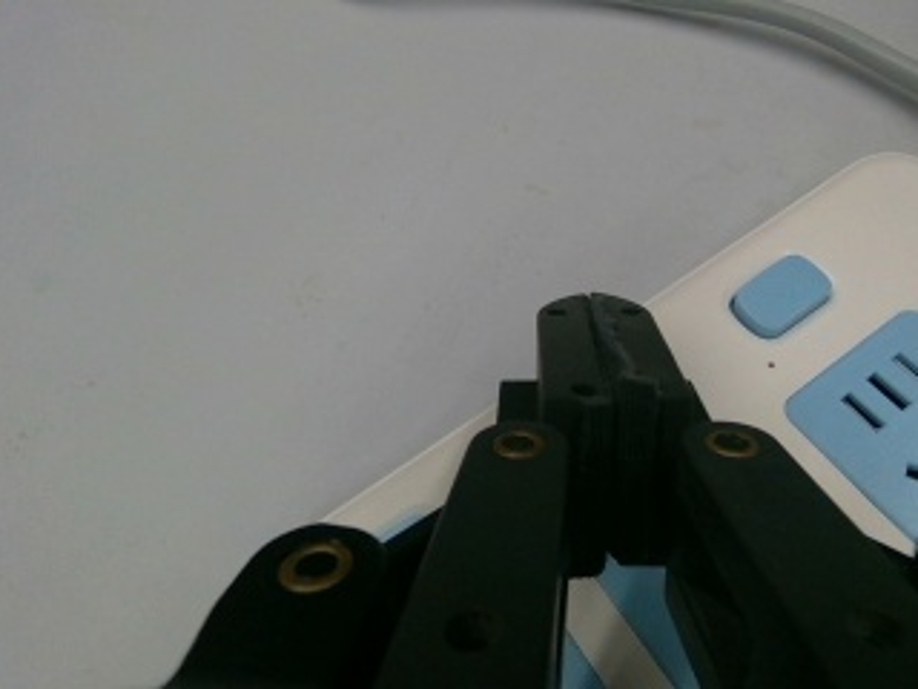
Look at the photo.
The z-distance from the camera to the blue switch is 111 mm.
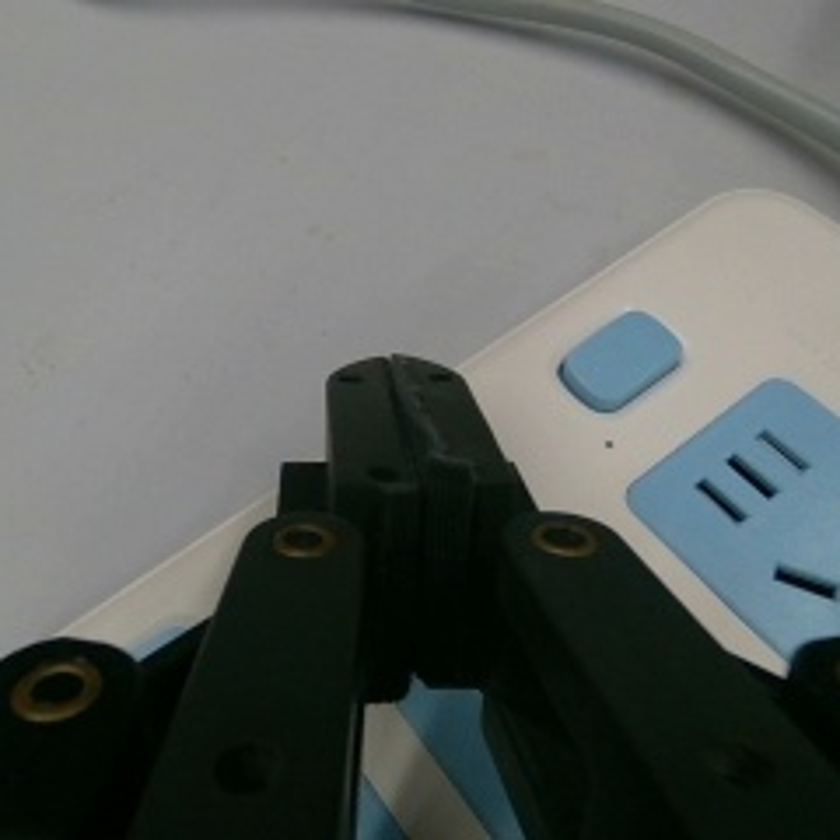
The z-distance from the camera to the blue switch is 111 mm.
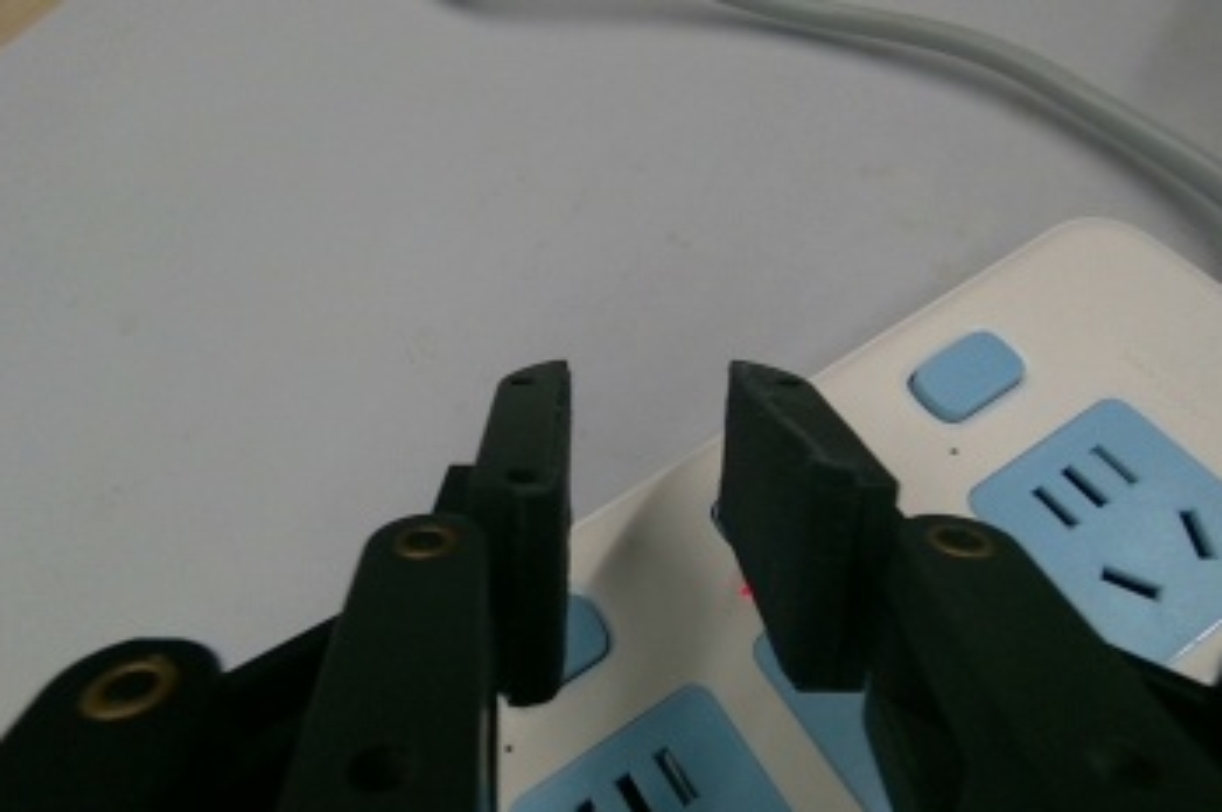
The z-distance from the camera to the power strip is 120 mm.
